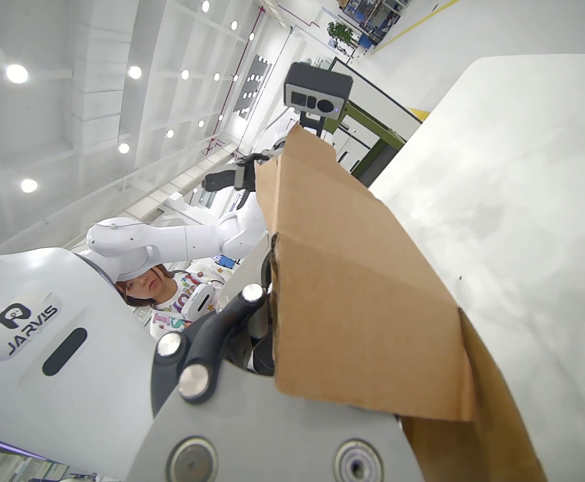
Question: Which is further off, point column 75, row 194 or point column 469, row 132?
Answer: Point column 75, row 194 lies farther out.

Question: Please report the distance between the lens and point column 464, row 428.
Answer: I'd say 6 centimetres.

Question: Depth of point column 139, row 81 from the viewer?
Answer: Estimated at 389 centimetres.

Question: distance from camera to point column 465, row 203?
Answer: Depth: 29 centimetres.

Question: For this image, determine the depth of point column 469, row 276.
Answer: It's 24 centimetres away.

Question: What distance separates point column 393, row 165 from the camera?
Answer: That's 51 centimetres.

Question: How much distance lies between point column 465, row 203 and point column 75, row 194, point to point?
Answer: 561 centimetres or so.

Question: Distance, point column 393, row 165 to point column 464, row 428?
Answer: It comes to 53 centimetres.

